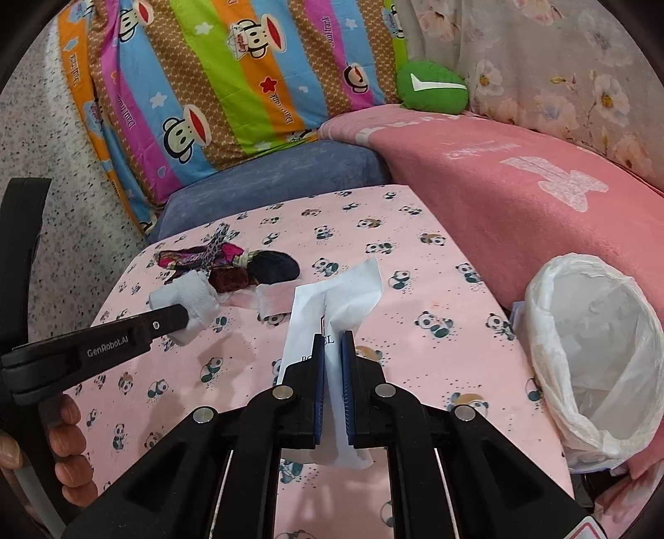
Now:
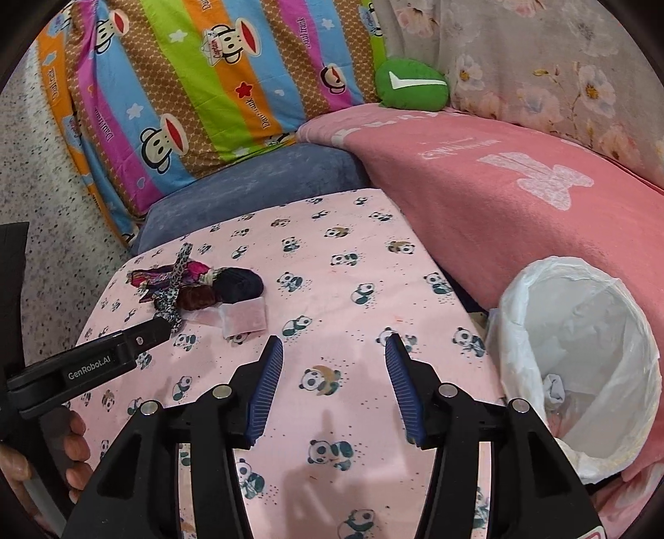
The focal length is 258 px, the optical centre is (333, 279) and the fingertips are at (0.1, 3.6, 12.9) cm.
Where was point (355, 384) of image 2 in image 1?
[396, 364]
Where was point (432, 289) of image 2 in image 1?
[464, 278]
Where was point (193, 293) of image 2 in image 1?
[225, 275]
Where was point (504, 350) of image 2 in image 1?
[534, 333]
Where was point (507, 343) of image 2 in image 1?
[537, 326]
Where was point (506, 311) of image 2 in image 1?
[533, 298]
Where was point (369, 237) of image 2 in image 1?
[402, 229]
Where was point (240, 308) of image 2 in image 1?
[278, 289]
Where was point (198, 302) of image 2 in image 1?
[231, 284]
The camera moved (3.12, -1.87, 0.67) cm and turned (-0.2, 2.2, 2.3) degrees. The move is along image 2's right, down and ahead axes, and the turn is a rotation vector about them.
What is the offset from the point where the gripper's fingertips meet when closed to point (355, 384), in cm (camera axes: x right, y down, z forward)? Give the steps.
In image 1: (396, 364)
Lens distortion: too large to triangulate
Depth by eye ≈ 20.6 cm
Right of the camera ≈ 1.8 cm
Down from the camera ≈ 9.0 cm
From the fingertips = (right, down, depth) - fingertips = (1.8, 9.0, 20.6) - (0.1, 3.6, 12.9) = (1.7, 5.4, 7.7) cm
Is that point where the fingertips would close? no
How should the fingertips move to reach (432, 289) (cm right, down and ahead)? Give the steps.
In image 1: (464, 278)
Lens distortion: too large to triangulate
Depth by eye ≈ 26.7 cm
Right of the camera ≈ 10.8 cm
Down from the camera ≈ 1.2 cm
From the fingertips = (right, down, depth) - fingertips = (10.8, 1.2, 26.7) - (0.1, 3.6, 12.9) = (10.7, -2.4, 13.8) cm
Is that point where the fingertips would close? no
